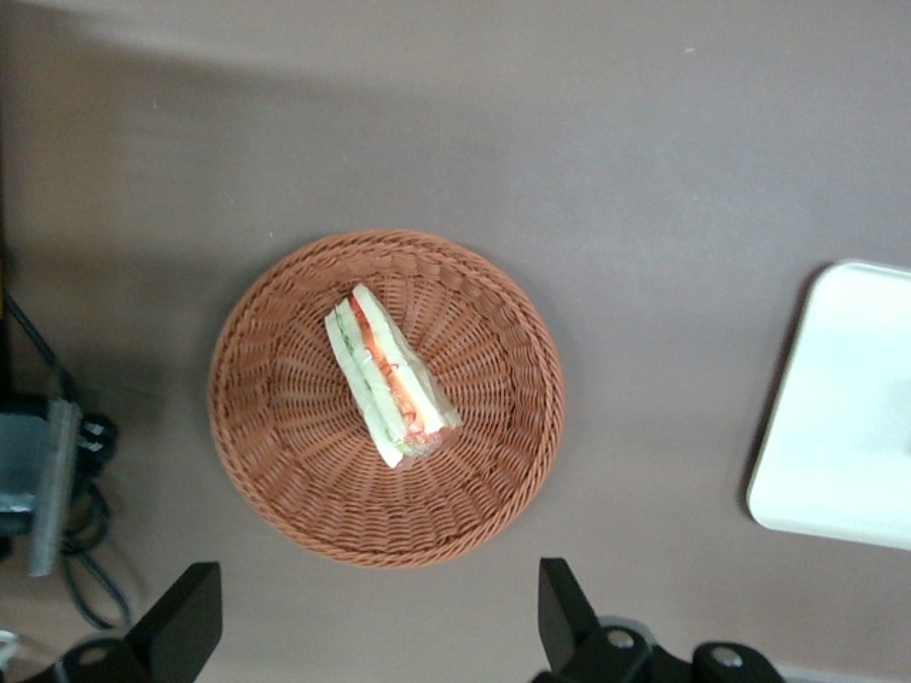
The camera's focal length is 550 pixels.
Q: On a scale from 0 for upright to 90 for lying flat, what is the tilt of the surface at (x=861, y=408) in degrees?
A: 90
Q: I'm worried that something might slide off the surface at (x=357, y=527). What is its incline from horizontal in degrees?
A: 56
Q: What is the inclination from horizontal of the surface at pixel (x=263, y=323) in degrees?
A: 59
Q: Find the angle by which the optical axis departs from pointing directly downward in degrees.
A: 11
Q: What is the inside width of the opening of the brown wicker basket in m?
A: 0.272
